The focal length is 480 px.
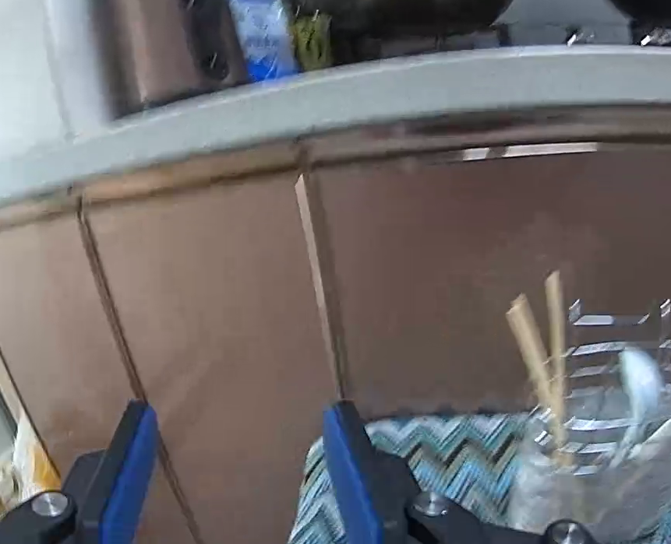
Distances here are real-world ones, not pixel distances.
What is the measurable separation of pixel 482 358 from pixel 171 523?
54.9 cm

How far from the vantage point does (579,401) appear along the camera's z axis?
295 mm

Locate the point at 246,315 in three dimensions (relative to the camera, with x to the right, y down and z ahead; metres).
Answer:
(-0.089, 0.044, 0.477)

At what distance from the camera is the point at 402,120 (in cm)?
37.8

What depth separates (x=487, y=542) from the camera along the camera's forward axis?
0.068 meters

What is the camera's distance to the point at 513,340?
43.4cm

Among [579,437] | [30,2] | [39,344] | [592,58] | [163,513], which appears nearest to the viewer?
[579,437]

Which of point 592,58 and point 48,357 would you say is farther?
point 48,357

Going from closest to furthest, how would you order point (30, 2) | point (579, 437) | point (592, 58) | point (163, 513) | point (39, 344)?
point (579, 437) < point (592, 58) < point (30, 2) < point (39, 344) < point (163, 513)

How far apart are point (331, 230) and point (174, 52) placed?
245 millimetres

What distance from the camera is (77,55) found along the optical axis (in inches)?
16.98

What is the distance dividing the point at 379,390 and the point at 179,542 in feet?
1.584

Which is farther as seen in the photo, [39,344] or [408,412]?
[39,344]

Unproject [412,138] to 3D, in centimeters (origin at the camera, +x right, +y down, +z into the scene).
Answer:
(6.6, -10.9, 38.2)

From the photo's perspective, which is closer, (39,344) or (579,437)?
(579,437)

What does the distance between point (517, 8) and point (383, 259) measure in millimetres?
709

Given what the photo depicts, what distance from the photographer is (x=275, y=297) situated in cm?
46.4

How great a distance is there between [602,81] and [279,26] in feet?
1.527

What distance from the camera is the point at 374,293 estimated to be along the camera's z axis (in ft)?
1.453

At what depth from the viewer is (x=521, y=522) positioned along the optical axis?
12.22 inches

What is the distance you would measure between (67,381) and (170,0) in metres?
0.513

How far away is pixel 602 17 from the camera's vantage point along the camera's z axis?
762 mm

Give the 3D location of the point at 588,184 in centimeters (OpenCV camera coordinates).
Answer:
(22.0, -7.4, 36.7)
